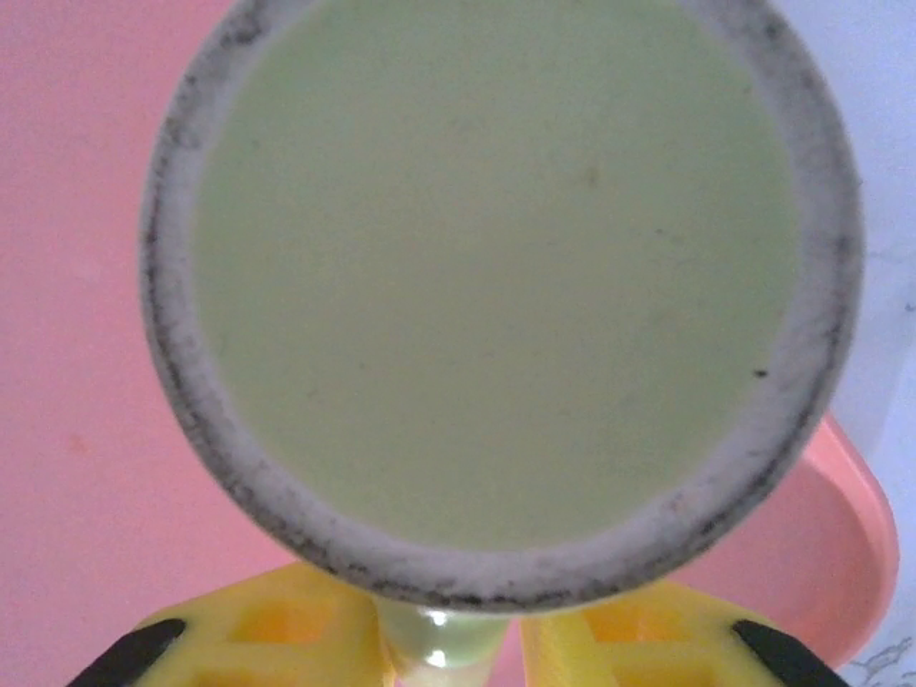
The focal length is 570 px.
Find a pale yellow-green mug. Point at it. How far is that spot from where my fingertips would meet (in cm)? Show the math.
Where the fingertips would meet: at (461, 565), depth ≈ 9.3 cm
Pale yellow-green mug: at (501, 286), depth ≈ 5.7 cm
Ahead = object depth - fingertip depth = 5.7 - 9.3 = -3.6 cm
Right of the fingertips ≈ 0.4 cm
Down from the fingertips ≈ -4.2 cm
Distance = √(ahead² + right² + down²) = √((-3.6)² + 0.4² + (-4.2)²) = 5.5 cm
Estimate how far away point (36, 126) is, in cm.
14.9
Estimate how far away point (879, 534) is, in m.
0.138
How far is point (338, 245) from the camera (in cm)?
5.8
